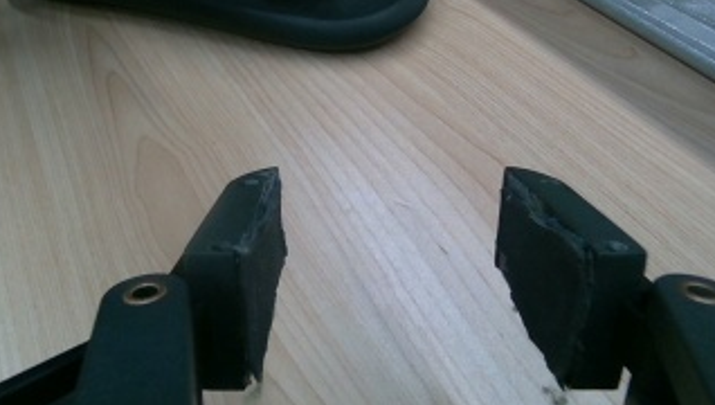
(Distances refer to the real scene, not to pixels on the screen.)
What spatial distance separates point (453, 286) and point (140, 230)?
0.129m

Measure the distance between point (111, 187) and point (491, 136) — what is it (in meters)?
0.172

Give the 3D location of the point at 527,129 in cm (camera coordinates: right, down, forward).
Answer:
(7.5, -3.3, 21.6)

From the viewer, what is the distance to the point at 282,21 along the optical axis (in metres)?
0.247

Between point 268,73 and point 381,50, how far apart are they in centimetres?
6.0

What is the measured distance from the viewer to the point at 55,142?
0.776ft

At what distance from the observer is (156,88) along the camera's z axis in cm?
25.2

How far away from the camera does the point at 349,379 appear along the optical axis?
0.541 ft

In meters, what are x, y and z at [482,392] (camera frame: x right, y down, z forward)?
(0.040, 0.060, 0.159)

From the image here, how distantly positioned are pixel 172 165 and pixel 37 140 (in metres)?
0.077

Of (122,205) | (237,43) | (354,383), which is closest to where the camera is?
(354,383)

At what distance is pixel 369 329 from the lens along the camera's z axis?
0.173 metres

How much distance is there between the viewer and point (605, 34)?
24.5 centimetres

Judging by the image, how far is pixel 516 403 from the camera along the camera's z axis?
15.6 centimetres

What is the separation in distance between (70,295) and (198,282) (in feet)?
0.491

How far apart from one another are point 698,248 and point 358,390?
13.3 cm

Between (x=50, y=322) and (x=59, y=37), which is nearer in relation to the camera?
(x=50, y=322)

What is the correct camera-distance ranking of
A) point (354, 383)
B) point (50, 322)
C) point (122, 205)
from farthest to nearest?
point (122, 205), point (50, 322), point (354, 383)

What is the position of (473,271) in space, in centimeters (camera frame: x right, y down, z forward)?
(4.3, 2.5, 18.2)

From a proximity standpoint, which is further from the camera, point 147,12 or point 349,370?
point 147,12

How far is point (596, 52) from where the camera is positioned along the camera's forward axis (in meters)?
0.239

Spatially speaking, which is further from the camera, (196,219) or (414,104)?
(414,104)

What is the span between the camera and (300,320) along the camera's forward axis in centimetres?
17.7
